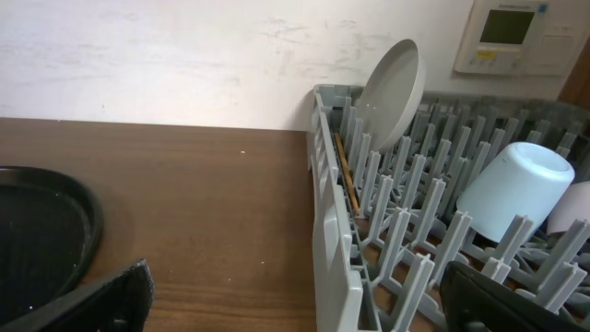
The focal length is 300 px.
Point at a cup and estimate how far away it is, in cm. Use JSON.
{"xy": [519, 187], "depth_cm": 26.8}
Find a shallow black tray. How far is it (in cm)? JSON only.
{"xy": [50, 208], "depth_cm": 36.4}
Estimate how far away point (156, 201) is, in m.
0.39
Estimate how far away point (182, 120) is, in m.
0.61
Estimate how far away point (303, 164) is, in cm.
50.5
